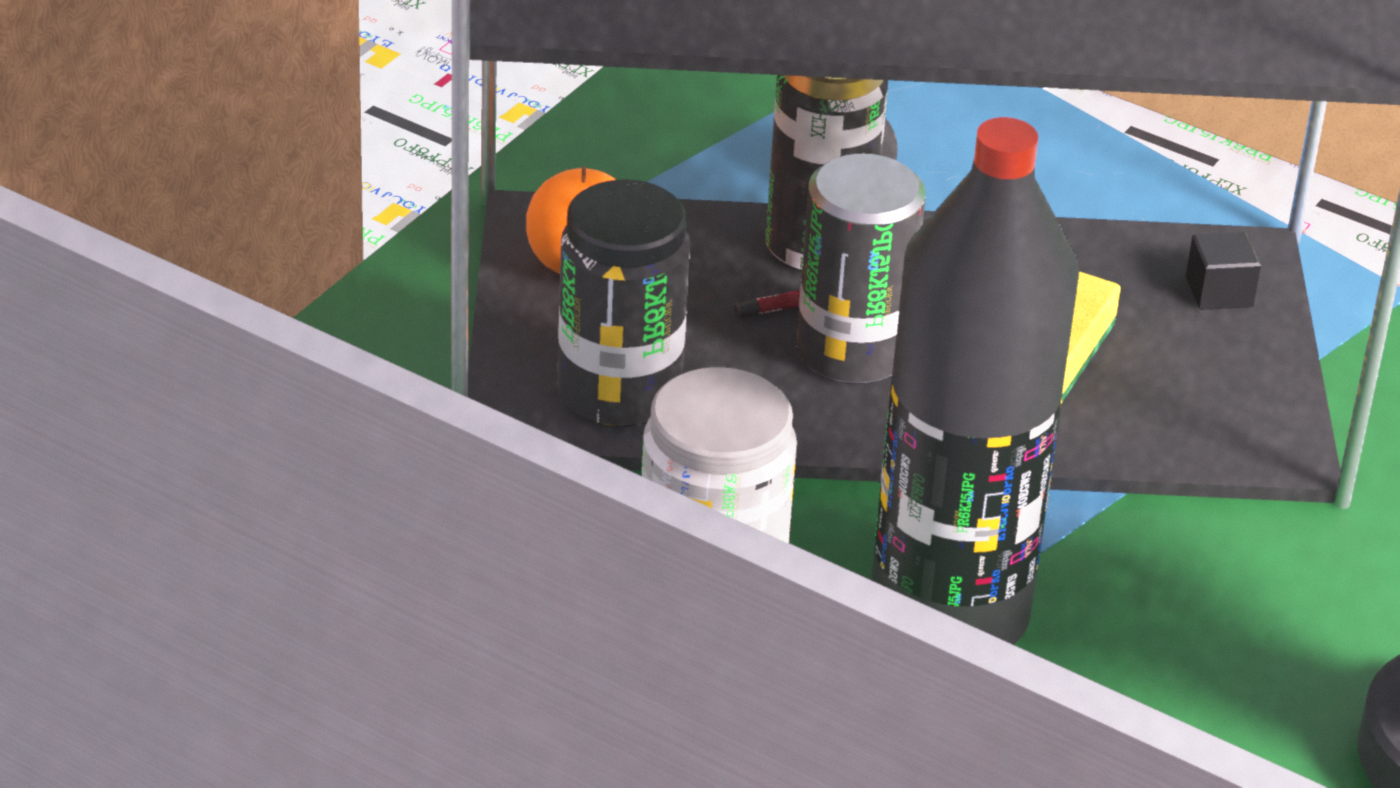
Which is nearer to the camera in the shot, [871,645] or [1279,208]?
[871,645]

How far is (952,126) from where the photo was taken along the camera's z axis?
2.27 metres

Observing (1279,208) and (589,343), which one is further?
(1279,208)

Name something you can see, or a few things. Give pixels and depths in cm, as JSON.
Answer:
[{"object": "block", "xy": [1223, 270], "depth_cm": 209.6}, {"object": "bottle", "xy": [977, 392], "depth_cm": 176.6}]

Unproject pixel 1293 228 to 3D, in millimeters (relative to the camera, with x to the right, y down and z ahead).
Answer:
(366, -102, 2178)

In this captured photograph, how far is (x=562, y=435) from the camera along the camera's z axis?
1997 millimetres

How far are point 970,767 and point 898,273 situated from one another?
516 millimetres

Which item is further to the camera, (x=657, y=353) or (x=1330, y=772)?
(x=657, y=353)

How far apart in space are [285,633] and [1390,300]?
24.31 inches

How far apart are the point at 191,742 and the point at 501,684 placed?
249 millimetres

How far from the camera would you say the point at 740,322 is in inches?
82.07

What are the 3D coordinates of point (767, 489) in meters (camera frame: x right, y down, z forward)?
(0.035, 0.049, 1.814)

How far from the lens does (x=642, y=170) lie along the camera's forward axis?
221.7 cm

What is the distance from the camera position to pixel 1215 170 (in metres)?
3.58

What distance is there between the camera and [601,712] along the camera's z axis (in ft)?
5.44

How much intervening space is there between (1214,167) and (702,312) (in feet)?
5.21

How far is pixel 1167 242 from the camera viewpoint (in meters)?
2.17

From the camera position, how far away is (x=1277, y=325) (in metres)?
2.11
